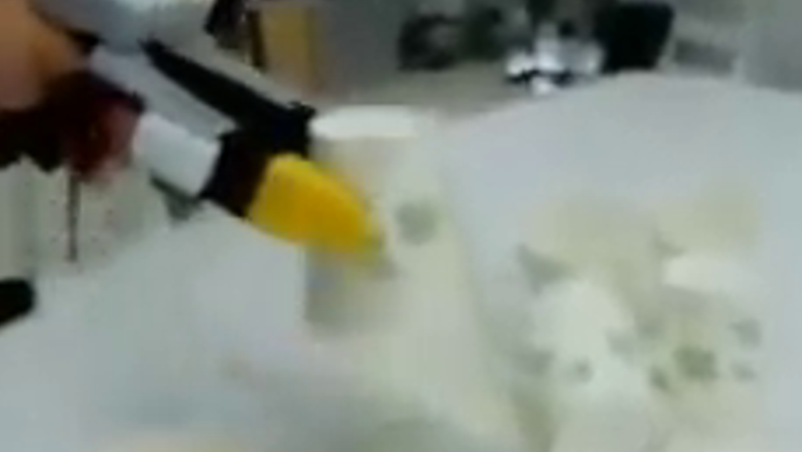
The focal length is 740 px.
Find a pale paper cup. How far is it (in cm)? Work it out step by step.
Pixel: (597, 411)
Opposite edges: (526, 399), (645, 370)
Apparent size = sqrt((645 - 526)^2 + (399 - 370)^2) = 122 px
Actual size ≈ 5.6 cm
Depth = focal length * actual size / apparent size = 740 * 5.6 / 122 = 34.0 cm
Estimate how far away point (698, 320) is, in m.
0.335
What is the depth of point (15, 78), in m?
0.242
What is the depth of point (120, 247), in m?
0.661
